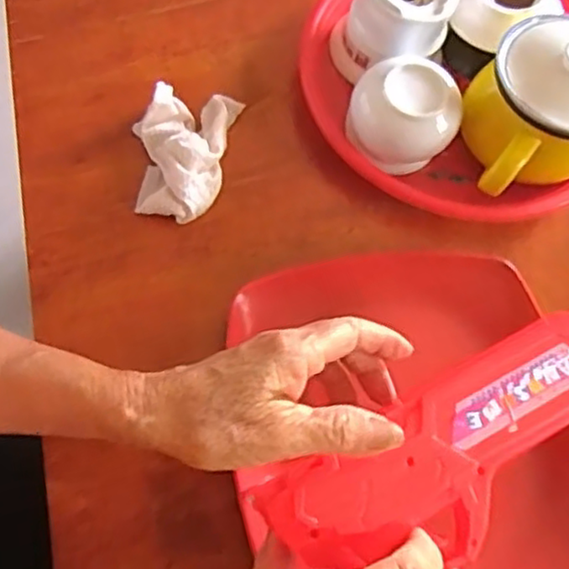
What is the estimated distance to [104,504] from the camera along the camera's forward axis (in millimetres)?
418

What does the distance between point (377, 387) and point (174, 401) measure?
4.80 inches

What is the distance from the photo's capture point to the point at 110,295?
1.491 feet

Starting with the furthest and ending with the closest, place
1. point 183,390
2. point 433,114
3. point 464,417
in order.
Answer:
point 433,114, point 464,417, point 183,390

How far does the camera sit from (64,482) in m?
0.42

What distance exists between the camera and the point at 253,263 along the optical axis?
46.9cm

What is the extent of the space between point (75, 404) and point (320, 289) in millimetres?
192

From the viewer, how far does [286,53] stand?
0.53m

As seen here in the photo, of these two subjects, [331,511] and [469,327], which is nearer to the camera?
[331,511]

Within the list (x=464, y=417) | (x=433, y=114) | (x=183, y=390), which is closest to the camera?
(x=183, y=390)

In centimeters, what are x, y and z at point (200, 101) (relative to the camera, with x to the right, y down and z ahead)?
(-6.6, -14.4, 51.0)

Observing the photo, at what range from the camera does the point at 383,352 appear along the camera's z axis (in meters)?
0.38

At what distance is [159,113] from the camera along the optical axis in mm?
475

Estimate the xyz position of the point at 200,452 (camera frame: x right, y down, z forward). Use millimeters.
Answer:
(-40, 73, 318)

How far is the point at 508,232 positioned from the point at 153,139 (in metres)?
0.26

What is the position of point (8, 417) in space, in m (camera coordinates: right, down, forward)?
(-0.141, 0.067, 0.343)

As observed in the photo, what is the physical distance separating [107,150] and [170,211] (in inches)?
3.00

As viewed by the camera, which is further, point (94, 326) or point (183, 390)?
point (94, 326)

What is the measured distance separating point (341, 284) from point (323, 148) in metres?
0.11

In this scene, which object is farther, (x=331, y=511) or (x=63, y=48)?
(x=63, y=48)

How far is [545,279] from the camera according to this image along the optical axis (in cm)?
50.4

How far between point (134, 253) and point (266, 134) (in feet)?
0.45

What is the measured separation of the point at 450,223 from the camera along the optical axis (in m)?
0.50
